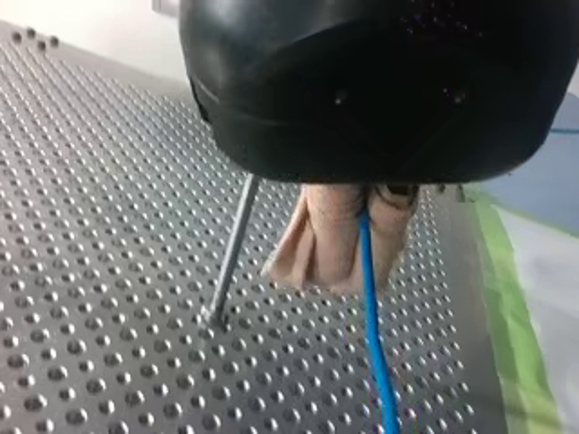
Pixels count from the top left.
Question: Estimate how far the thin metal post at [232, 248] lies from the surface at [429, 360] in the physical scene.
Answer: Roughly 6.3 inches in a straight line.

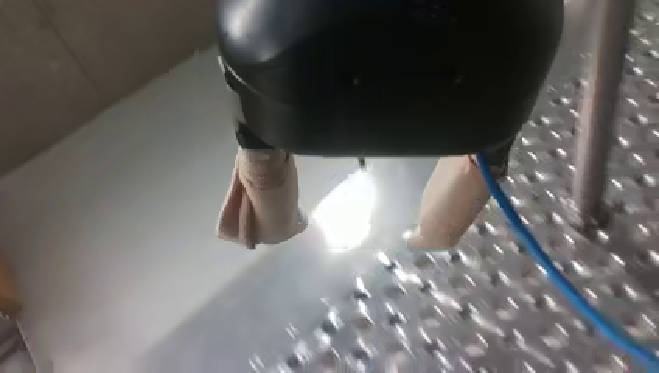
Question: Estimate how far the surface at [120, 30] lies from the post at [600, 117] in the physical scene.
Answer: Roughly 91.2 inches in a straight line.

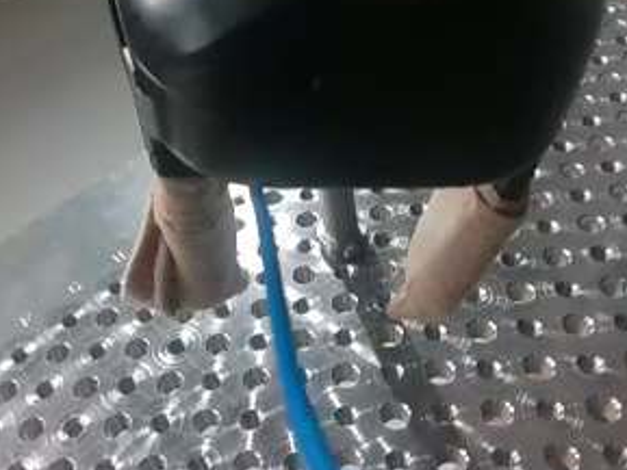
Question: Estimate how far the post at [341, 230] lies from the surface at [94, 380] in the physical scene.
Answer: Roughly 3.8 inches in a straight line.

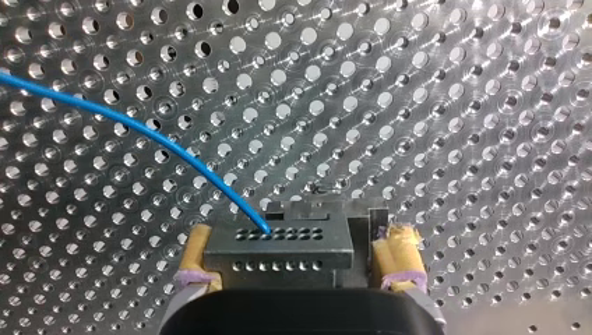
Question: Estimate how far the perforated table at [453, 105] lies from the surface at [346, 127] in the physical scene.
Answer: Roughly 2.4 inches in a straight line.

